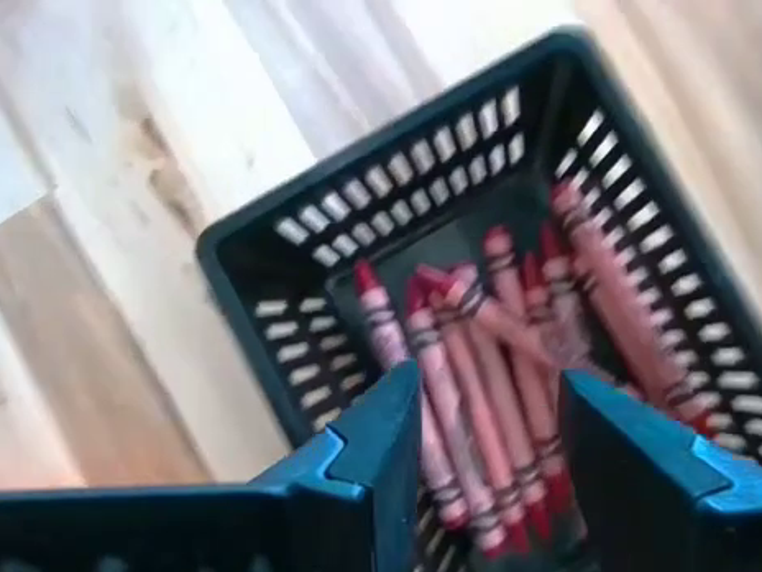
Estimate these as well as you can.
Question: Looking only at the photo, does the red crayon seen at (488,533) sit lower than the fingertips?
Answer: Yes.

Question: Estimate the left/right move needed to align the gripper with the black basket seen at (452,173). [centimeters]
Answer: Probably 1.1 centimeters to the left.

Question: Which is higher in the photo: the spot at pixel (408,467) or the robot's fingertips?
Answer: The robot's fingertips are higher in the photo.

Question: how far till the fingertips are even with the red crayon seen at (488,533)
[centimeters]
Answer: About 3.2 centimeters along the axis.

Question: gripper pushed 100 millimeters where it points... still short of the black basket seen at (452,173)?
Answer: No

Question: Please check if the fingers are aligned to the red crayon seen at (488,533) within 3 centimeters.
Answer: No

